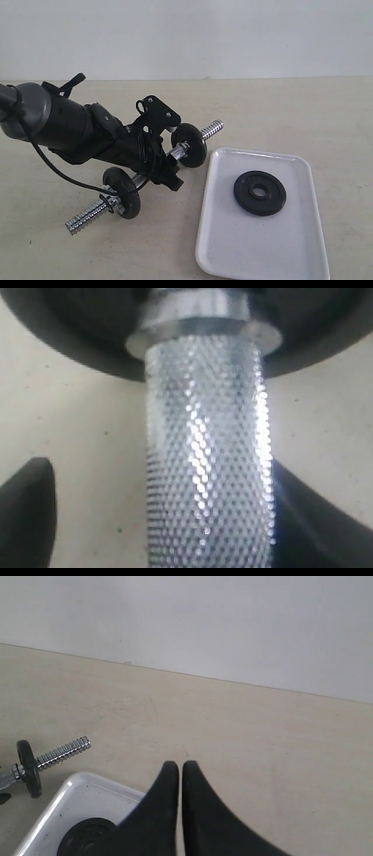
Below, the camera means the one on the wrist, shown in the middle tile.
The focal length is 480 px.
1. Could you work out the distance between the spot at pixel (116,558) and the bar at (207,480)?
Approximately 65 mm.
2. I need to know which is nearer the camera, the bar at (207,480) or the spot at pixel (302,411).
The bar at (207,480).
3. Could you check if the spot at pixel (195,455) is closer to the camera than 200 mm?
Yes.
4. What's the z-distance of the spot at pixel (300,291) from the camera?
Approximately 98 mm.
5. Tell me if the spot at pixel (286,413) is beyond 59 mm from the camera.
Yes.
6. Does the spot at pixel (203,382) appear closer to the camera than the spot at pixel (116,558) in this picture?
Yes.
